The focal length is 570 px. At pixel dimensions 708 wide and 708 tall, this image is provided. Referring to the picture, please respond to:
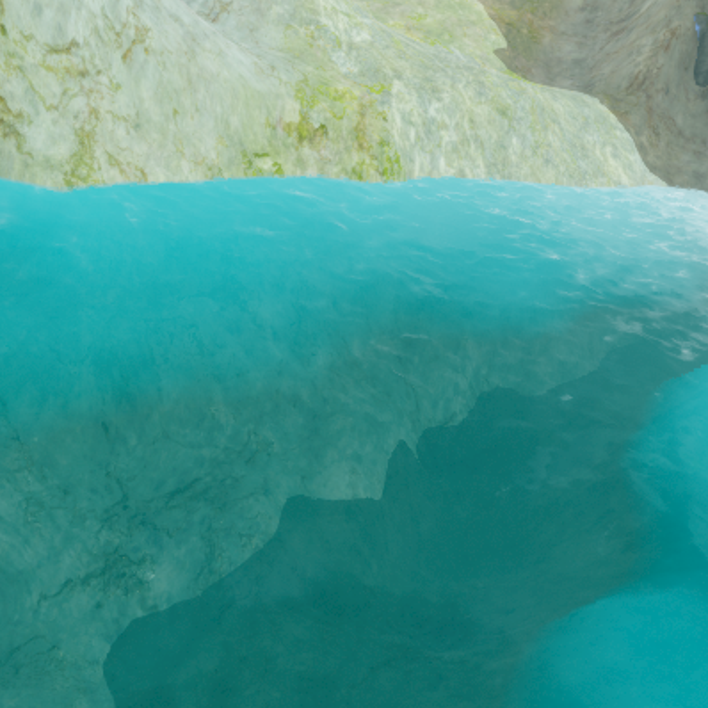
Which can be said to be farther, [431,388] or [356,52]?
[356,52]

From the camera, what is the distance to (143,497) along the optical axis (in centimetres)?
1561

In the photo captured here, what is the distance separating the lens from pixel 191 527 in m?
15.1

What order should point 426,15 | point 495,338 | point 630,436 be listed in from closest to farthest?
1. point 630,436
2. point 495,338
3. point 426,15

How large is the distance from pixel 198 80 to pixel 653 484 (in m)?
19.9

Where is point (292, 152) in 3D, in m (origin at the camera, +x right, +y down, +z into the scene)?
(-2.45, -8.02, 22.49)

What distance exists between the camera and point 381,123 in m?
24.4

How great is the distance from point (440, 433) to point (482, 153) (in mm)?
13934

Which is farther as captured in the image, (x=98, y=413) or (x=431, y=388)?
(x=431, y=388)

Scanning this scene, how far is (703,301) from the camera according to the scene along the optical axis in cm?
3186

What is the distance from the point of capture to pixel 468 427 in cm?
2347

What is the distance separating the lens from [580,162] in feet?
99.0

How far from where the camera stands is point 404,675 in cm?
1316

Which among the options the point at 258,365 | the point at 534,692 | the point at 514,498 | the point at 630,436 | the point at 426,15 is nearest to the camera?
the point at 534,692

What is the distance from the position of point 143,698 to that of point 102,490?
518 centimetres

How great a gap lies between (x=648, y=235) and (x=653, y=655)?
25.0 m

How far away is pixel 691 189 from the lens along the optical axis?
34.0 metres

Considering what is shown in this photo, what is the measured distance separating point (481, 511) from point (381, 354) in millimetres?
6835

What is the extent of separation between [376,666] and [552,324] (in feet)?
54.1

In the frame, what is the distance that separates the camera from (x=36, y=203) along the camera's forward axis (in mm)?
16983

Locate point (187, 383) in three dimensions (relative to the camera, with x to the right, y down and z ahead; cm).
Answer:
(-500, 86, 1695)

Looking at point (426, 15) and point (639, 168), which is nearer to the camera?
point (639, 168)

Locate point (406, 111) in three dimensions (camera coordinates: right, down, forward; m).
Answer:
(2.31, -10.82, 25.32)
